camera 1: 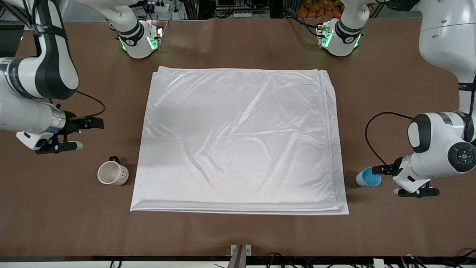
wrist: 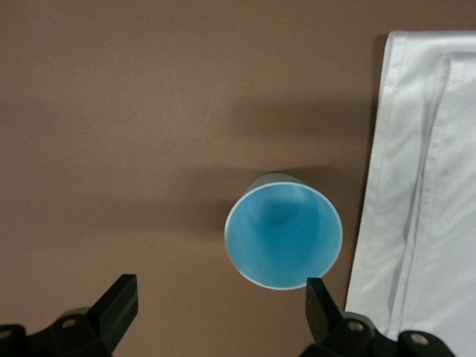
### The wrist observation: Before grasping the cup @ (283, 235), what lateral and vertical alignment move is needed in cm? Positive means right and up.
[+4.9, +0.5]

